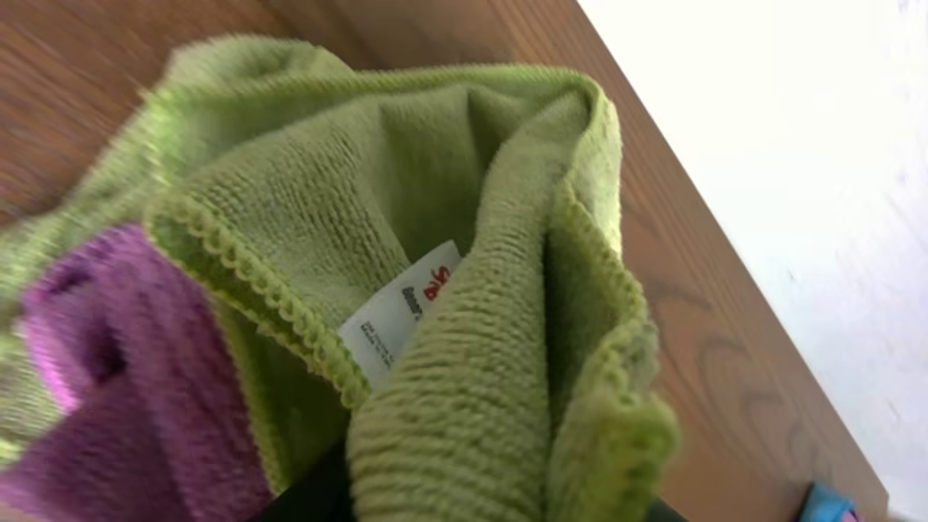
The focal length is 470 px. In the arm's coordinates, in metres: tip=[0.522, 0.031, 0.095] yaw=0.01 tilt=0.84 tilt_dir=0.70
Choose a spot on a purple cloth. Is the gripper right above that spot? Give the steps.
Purple cloth: pixel (131, 370)
Where the gripper would land: (285, 358)
Gap right in the image ≈ -0.051 m
Gap up in the image ≈ 0.011 m (measured parallel to the ground, though from here the point appears below the landing spot)
Image right, in the arm's axes = (cos(yaw), sin(yaw)) = (cos(0.01), sin(0.01)) = (1.000, 0.010)
Image up, in the arm's axes = (-sin(yaw), cos(yaw)) = (-0.010, 1.000)
Move = gap right * image right + gap up * image up = -0.051 * (1.000, 0.010) + 0.011 * (-0.010, 1.000) = (-0.051, 0.010) m
New position = tip + move = (0.522, 0.031) + (-0.051, 0.010) = (0.471, 0.041) m
Length of the move = sqrt((-0.051)^2 + 0.010^2) = 0.052 m
Lined up (within 0.02 m)? 0.052 >= 0.02, so no
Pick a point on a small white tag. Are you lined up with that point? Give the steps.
Small white tag: pixel (374, 332)
Where the gripper would land: (285, 358)
Gap right in the image ≈ -0.013 m (measured parallel to the ground, though from here the point appears right of the landing spot)
Gap up in the image ≈ 0.019 m
Image right, in the arm's axes = (cos(yaw), sin(yaw)) = (cos(0.01), sin(0.01)) = (1.000, 0.010)
Image up, in the arm's axes = (-sin(yaw), cos(yaw)) = (-0.010, 1.000)
Move = gap right * image right + gap up * image up = -0.013 * (1.000, 0.010) + 0.019 * (-0.010, 1.000) = (-0.013, 0.019) m
New position = tip + move = (0.522, 0.031) + (-0.013, 0.019) = (0.509, 0.050) m
Length of the move = sqrt((-0.013)^2 + 0.019^2) = 0.023 m
Lined up (within 0.02 m)? 0.023 >= 0.02, so no
